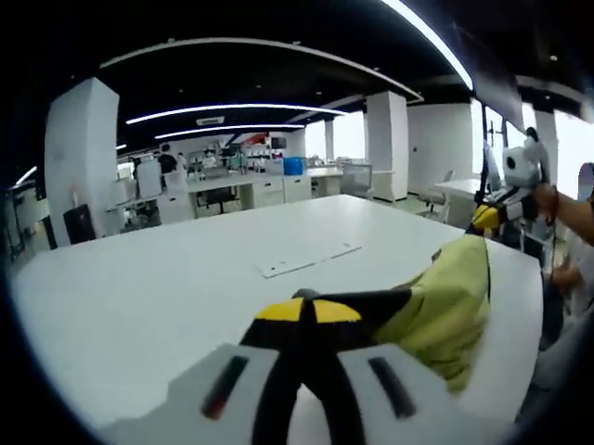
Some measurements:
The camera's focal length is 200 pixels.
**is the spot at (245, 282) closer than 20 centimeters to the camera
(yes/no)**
No

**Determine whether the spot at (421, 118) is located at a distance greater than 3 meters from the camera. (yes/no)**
Yes

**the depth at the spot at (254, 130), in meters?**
It's about 6.14 meters away.

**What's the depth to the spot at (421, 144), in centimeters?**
Somewhere near 427 centimeters.

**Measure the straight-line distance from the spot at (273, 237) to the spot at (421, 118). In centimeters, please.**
roughly 545 centimeters

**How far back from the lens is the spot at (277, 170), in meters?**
That's 3.01 meters.

